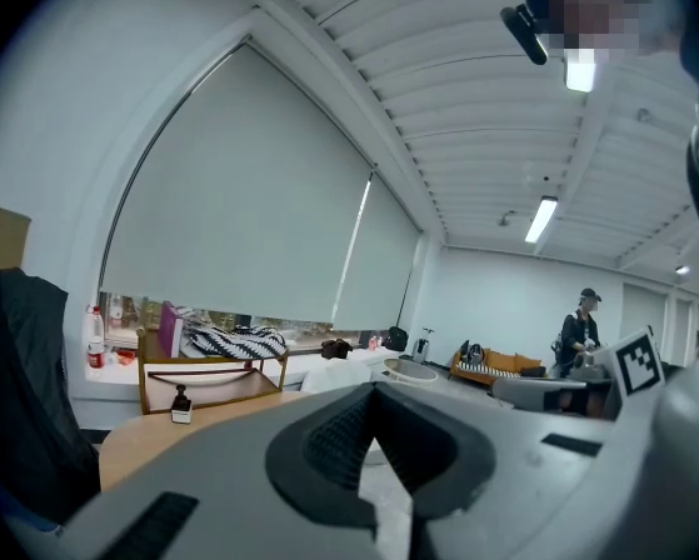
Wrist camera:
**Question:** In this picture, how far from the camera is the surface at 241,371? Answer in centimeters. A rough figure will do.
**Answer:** 100 cm

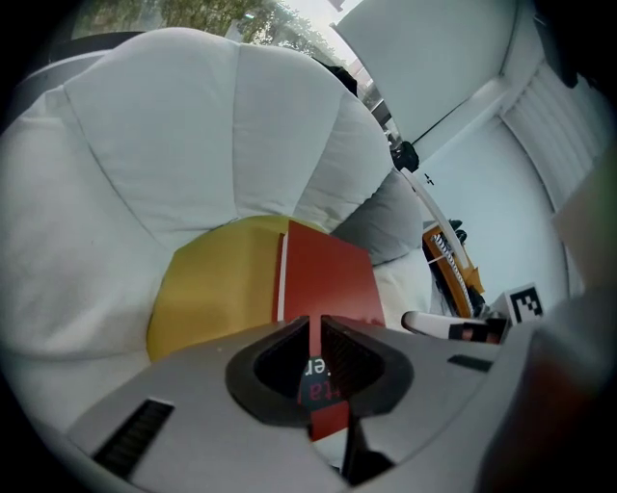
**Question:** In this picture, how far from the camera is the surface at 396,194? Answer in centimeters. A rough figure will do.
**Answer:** 35 cm

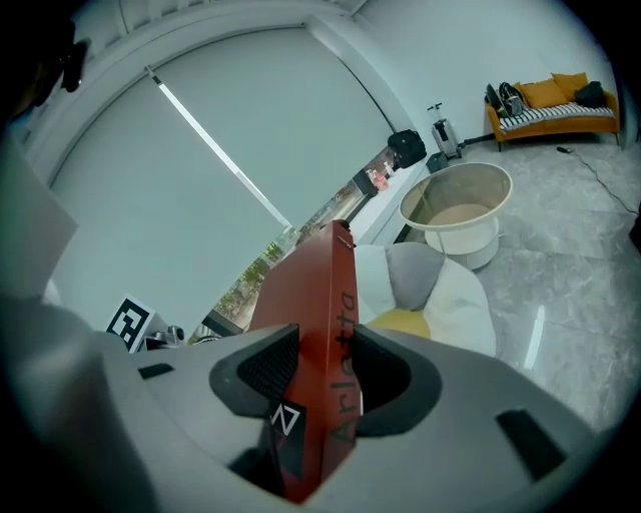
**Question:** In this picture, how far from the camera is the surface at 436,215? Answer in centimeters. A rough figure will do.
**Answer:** 91 cm

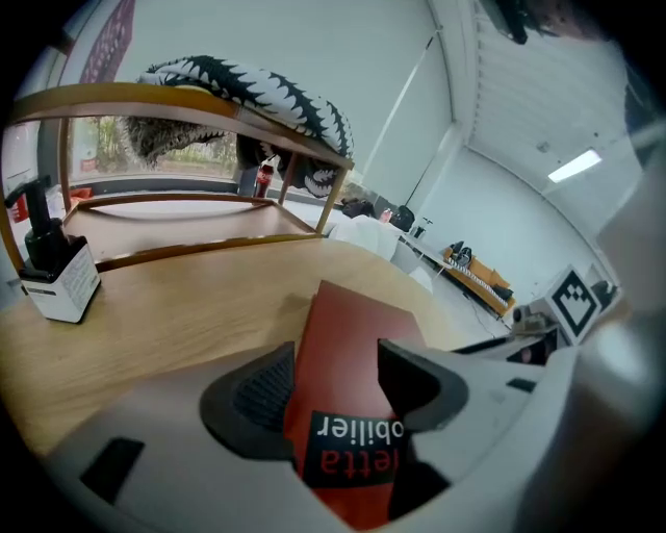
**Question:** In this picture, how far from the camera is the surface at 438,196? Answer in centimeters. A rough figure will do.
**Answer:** 290 cm

